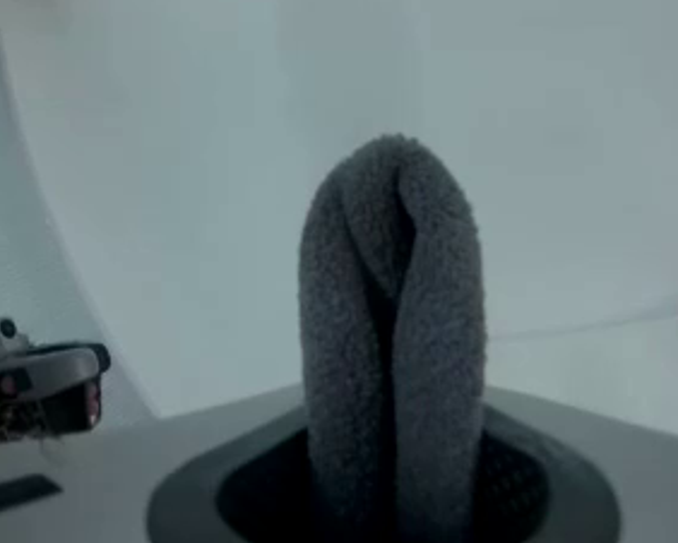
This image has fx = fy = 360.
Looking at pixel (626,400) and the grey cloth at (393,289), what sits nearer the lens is the grey cloth at (393,289).
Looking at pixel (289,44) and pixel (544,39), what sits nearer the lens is pixel (544,39).
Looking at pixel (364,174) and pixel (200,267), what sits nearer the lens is pixel (364,174).
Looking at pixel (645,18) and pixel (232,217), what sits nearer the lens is pixel (645,18).
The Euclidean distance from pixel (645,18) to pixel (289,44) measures 605 mm.
